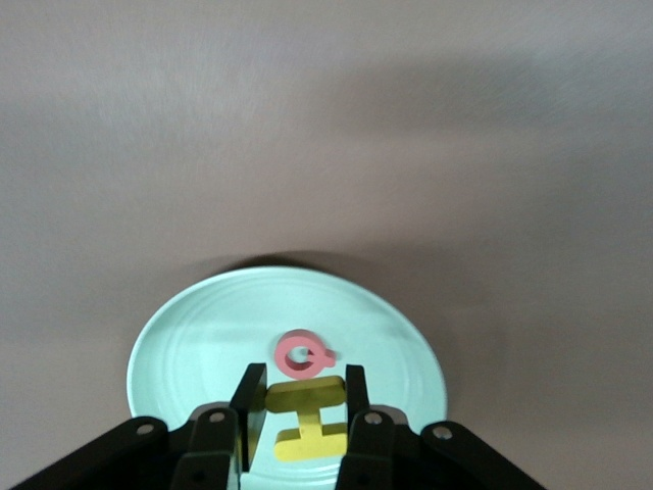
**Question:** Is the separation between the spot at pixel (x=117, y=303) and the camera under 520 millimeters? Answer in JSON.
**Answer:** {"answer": true}

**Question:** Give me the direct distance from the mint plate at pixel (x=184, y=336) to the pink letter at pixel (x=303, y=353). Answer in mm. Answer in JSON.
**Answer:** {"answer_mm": 78}

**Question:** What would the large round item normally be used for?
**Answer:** Serving or holding food

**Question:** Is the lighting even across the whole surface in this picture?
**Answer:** No, soft shadows make some parts of the surface darker than others.

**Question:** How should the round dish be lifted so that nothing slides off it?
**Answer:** Keep it level and lift slowly

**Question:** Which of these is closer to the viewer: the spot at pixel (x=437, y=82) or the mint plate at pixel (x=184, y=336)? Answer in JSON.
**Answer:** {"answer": "spot at pixel (x=437, y=82)"}

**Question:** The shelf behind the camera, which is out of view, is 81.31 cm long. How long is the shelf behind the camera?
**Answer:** The shelf is 81.31 cm long.

